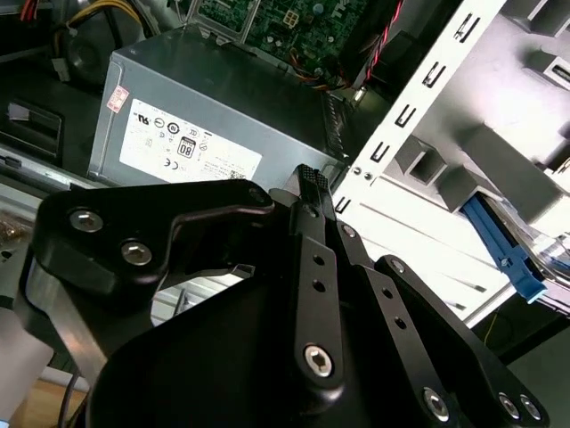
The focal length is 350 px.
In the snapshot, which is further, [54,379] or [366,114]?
[54,379]

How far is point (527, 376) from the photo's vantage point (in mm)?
1737

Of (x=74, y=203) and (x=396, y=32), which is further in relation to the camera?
(x=396, y=32)

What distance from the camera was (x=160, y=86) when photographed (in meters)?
0.187

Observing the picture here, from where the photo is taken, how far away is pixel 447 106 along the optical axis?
336 millimetres

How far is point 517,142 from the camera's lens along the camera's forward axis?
13.81 inches

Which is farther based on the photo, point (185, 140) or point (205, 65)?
point (205, 65)

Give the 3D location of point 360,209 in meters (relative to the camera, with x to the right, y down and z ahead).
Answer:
(0.089, -0.003, 0.412)

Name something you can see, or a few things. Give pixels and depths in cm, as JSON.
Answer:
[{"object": "disk", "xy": [504, 251], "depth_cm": 28.6}]

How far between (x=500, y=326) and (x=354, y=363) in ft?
6.531

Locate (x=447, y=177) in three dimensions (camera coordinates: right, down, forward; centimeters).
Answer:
(17.6, -3.7, 37.7)

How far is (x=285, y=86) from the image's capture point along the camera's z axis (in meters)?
0.276

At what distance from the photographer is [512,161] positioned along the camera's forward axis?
0.286 metres

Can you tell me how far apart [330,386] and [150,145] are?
0.183 meters

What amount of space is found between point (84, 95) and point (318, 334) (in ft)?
1.131

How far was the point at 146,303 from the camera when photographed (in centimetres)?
7.3

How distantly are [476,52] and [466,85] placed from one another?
0.028 metres

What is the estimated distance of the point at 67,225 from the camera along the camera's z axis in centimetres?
7.0
